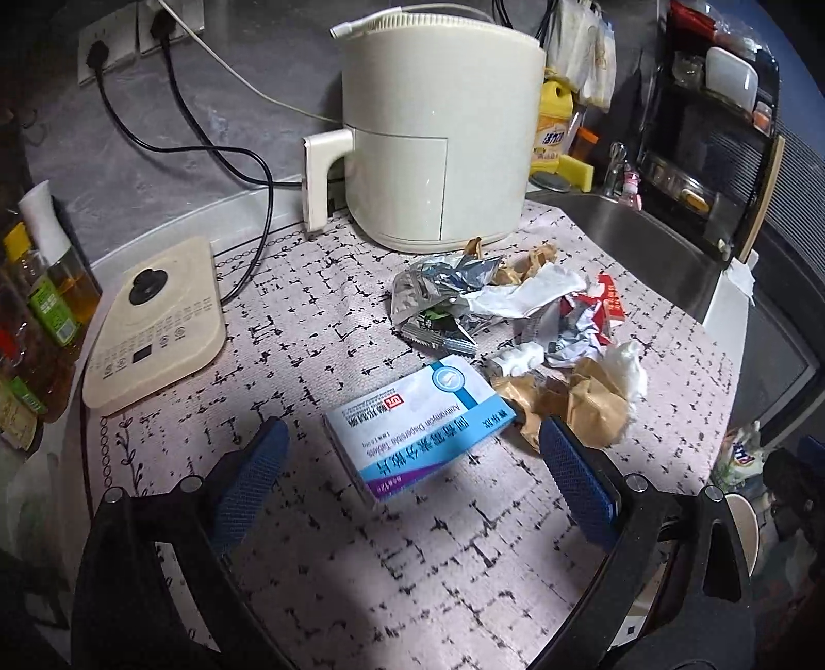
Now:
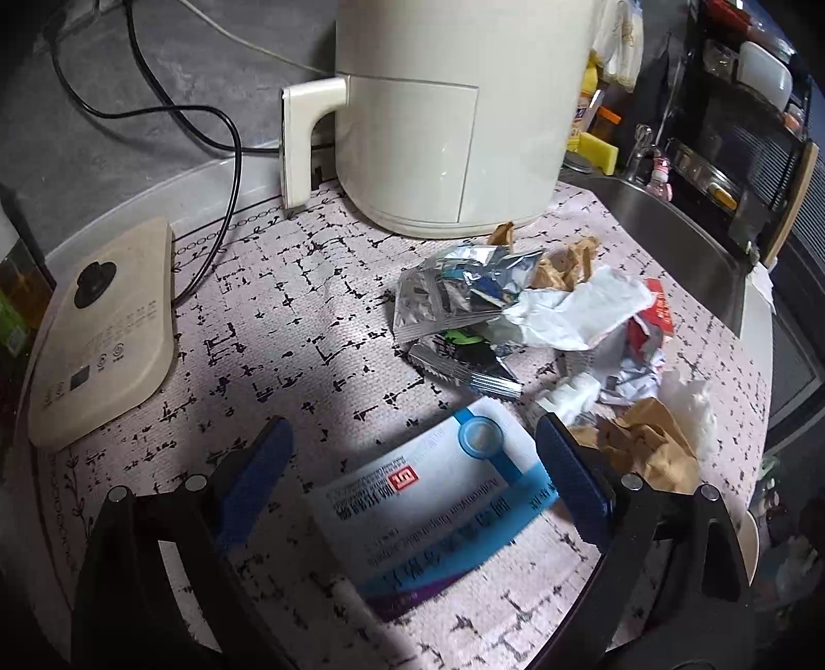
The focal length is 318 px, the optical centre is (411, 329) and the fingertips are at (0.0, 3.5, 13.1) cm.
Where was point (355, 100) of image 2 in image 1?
[359, 148]
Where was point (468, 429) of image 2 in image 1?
[439, 373]
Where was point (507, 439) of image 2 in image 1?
[467, 381]
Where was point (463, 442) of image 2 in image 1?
[435, 381]
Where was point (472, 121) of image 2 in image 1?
[445, 163]
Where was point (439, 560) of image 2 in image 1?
[417, 454]
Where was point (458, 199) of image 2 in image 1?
[439, 222]
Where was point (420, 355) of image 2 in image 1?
[408, 330]
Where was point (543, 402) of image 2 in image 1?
[496, 359]
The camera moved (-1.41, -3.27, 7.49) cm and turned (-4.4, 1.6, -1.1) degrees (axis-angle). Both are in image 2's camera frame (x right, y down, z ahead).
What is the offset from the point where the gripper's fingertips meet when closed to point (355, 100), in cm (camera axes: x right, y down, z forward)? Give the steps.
Same point in image 1: (359, 148)
Lens distortion: too large to triangulate
Depth ~ 19.3 cm
Right of the camera ~ -4.3 cm
Down from the camera ~ -17.5 cm
Offset = (right, down, depth) - fingertips = (-4.3, -17.5, 19.3) - (0.0, 3.5, 13.1) = (-4.3, -21.0, 6.2) cm
Between the fingers? no
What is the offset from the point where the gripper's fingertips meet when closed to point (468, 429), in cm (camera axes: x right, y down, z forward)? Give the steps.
Same point in image 1: (439, 373)
Lens distortion: small
Without the rotation = (439, 373) rotated by (4.4, -1.6, 1.1) degrees = (429, 349)
Shift in y = 349 - 429 = -80 px
Pixels from centre = 349 - 329 = 20 px
Depth = (focal length * move down - pixels from centre * move ahead) / shift = (318 * (-3.27) - 20 * 7.49) / (-80) = (-1039.86 - 149.8) / (-80) = -1189.66 / (-80) = 14.9 cm
Right of the camera ~ 2.8 cm
Down from the camera ~ 4.9 cm
Offset = (right, down, depth) - fingertips = (2.8, 4.9, 14.9) - (0.0, 3.5, 13.1) = (2.8, 1.4, 1.8) cm
Between the fingers? no
